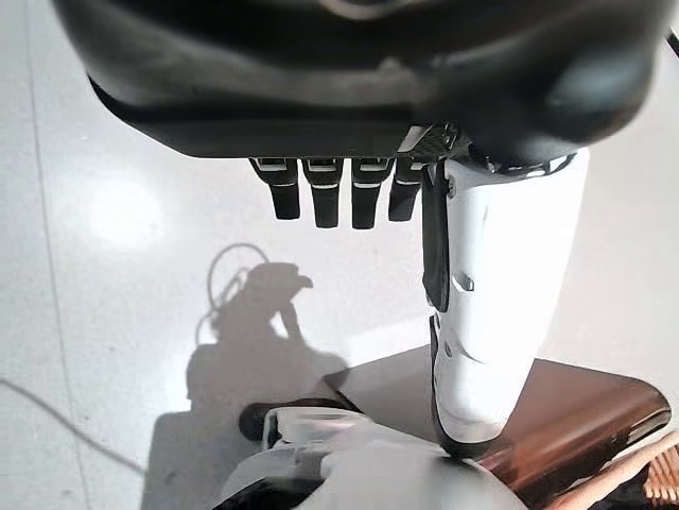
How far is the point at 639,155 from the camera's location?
3.076 ft

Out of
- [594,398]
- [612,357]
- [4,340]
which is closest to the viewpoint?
[594,398]

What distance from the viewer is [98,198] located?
1.870 ft

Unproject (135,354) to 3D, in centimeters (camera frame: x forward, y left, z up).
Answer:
(53.6, 33.2, -16.1)

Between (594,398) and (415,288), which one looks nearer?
(594,398)

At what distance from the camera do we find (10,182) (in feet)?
1.770

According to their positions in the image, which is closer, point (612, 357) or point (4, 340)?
point (4, 340)

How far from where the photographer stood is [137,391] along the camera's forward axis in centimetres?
52.5

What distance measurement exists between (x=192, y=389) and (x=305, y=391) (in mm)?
179

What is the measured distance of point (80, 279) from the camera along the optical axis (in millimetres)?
538

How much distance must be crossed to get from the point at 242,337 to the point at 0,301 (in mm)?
351

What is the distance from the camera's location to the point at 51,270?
0.531 meters

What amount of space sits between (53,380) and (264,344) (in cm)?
30.2

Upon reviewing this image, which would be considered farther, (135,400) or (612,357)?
(612,357)

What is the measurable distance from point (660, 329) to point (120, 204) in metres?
1.211

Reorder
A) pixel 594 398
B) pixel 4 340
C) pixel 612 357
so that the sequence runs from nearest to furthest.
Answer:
pixel 594 398
pixel 4 340
pixel 612 357

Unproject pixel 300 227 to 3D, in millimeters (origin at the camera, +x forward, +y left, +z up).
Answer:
(659, 92, 44)

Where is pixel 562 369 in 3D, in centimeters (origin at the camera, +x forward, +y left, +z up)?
(42.3, -26.2, -14.5)

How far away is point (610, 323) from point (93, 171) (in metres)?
1.109

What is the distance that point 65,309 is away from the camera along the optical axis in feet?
1.721

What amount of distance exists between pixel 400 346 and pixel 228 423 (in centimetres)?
32.2

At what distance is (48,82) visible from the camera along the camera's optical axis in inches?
22.83

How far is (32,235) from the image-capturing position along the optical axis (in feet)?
1.750
